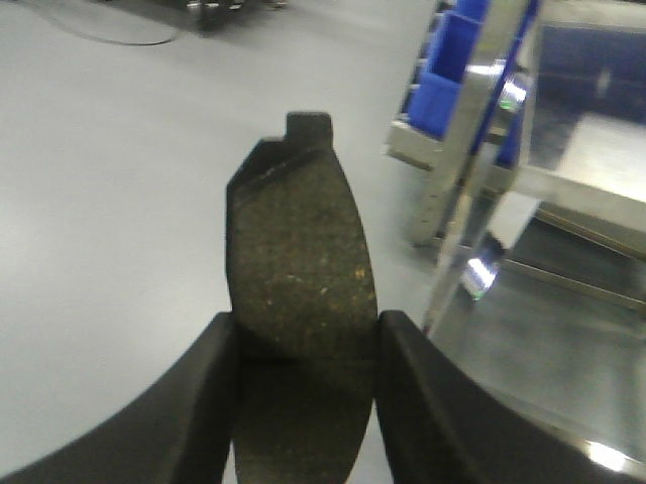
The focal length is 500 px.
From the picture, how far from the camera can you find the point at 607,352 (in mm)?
1282

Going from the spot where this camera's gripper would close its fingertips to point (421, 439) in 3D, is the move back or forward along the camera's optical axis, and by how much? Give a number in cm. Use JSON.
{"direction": "back", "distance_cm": 3.4}

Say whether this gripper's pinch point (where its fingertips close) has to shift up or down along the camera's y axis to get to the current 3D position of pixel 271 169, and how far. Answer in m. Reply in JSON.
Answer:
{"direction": "up", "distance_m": 0.043}

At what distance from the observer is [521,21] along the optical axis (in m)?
0.91

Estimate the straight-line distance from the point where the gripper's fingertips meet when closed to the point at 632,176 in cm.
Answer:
55.6

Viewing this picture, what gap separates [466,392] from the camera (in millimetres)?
85

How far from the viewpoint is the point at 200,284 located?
4.229ft

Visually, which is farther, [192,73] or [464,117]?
[192,73]

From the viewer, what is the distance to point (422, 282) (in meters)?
1.37

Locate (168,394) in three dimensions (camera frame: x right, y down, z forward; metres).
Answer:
(-0.024, 0.029, 0.085)

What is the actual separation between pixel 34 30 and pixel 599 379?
2.30 m

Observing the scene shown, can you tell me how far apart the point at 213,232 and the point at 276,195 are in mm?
1313

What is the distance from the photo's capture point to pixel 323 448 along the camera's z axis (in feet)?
0.40

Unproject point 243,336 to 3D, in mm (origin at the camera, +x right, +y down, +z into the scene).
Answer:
(-16, 26, 114)

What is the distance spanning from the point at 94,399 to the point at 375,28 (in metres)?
1.86

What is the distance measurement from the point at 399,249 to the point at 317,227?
4.415 ft

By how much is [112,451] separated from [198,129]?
5.616 feet

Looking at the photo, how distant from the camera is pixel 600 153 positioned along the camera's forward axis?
569mm

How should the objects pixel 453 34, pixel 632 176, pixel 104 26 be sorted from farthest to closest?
pixel 104 26 > pixel 453 34 > pixel 632 176

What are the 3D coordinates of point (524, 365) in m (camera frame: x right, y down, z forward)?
(0.522, 0.355, 1.234)

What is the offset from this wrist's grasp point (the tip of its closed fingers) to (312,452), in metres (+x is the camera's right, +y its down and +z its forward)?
(0.000, 0.026, 0.002)

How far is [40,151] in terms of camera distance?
1569mm

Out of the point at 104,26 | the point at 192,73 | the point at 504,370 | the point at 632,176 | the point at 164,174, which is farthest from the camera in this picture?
the point at 104,26

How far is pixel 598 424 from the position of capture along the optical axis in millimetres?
1157

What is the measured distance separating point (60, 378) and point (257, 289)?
46.27 inches

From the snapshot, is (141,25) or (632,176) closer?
(632,176)

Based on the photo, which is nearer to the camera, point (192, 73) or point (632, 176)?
point (632, 176)
